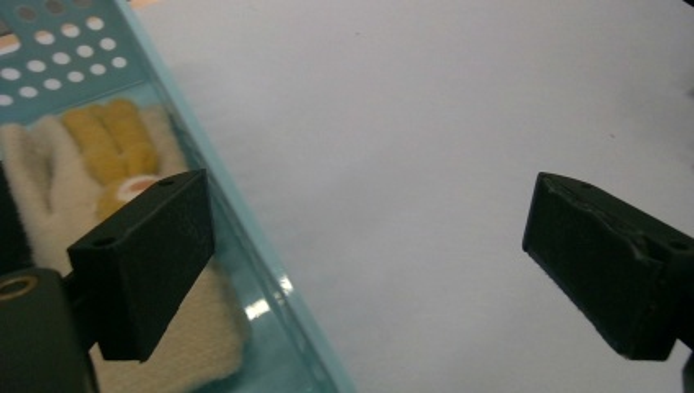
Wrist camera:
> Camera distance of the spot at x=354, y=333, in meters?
approximately 0.206 m
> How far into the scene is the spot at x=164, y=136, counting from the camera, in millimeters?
approximately 223 mm
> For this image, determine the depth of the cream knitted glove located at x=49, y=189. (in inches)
approximately 7.3 in
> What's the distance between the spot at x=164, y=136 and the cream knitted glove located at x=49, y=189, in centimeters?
approximately 6.5 cm
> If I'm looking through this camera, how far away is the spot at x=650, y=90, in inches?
approximately 12.8 in
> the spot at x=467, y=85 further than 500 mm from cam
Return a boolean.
false
